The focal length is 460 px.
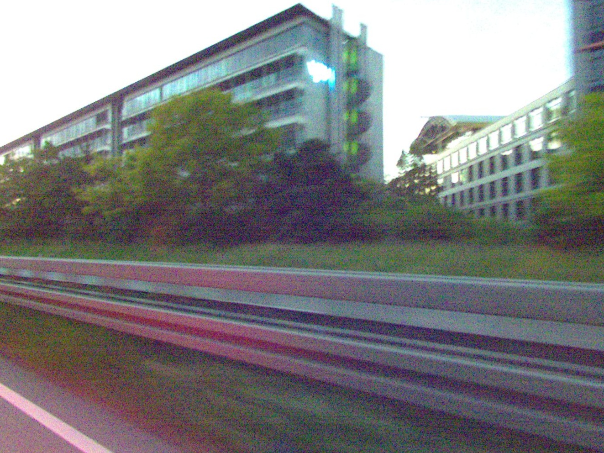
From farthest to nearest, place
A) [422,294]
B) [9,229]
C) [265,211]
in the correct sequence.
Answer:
[9,229], [265,211], [422,294]

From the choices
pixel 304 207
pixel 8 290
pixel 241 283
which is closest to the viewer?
pixel 8 290

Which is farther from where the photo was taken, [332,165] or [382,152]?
[382,152]

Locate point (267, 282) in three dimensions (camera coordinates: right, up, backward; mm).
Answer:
(-1436, -2316, -19131)

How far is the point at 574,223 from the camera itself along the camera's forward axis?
827 inches

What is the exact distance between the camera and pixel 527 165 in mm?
55334

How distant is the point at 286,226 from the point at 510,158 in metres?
40.8

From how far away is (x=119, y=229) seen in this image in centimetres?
4600

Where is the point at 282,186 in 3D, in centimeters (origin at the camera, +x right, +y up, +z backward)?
(-137, 273, -3257)

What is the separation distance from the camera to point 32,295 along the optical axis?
6.69 m

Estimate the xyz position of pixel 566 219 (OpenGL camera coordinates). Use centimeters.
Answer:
(1230, 29, -2124)

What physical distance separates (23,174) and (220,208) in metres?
43.0

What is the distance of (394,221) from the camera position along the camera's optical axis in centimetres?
3026

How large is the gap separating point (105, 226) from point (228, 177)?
2392cm

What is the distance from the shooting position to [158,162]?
106 ft

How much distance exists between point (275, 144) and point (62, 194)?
27.0m

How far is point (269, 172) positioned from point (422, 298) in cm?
2221

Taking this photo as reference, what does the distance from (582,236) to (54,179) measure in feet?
163

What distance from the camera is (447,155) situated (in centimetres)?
8009

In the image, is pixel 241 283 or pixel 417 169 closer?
pixel 241 283

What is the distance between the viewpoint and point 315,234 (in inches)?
1174

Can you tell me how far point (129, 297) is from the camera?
1327 centimetres

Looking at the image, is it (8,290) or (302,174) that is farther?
(302,174)
